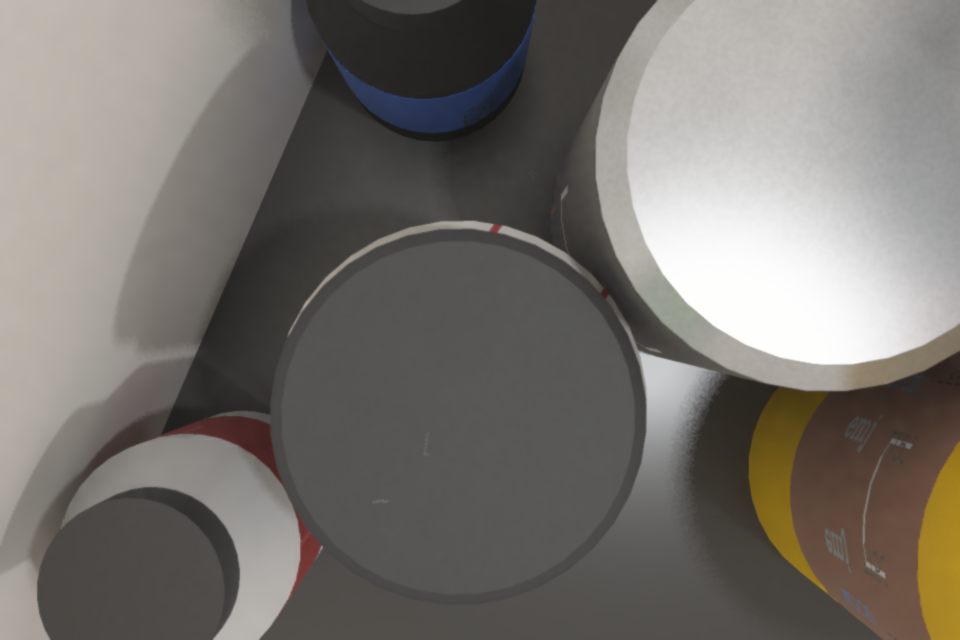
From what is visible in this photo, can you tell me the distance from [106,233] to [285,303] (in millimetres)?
104

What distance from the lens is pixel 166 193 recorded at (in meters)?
0.217

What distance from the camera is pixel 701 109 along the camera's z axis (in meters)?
0.175

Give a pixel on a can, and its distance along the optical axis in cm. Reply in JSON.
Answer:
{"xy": [777, 188], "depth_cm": 17.5}

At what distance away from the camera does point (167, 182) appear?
0.215 m

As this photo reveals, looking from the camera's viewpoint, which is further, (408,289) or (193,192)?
(193,192)

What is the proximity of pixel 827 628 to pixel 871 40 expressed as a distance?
6.61 inches

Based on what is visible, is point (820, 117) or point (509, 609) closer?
point (820, 117)

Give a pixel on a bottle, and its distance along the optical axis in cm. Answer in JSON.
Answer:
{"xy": [178, 540], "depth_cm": 20.2}

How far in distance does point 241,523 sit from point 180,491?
0.039 feet

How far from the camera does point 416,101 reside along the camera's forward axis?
0.241m

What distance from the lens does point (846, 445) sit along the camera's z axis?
8.96 inches

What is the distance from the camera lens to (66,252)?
0.593ft

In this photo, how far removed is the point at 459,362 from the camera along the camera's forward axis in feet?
0.611

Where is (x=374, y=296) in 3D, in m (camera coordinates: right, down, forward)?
(-0.016, -0.003, 0.186)

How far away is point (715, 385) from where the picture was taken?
0.298 meters

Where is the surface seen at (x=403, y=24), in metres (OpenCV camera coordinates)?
(-0.012, -0.048, 0.206)

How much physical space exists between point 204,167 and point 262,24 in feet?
0.093

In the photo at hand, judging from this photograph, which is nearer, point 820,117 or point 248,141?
point 820,117
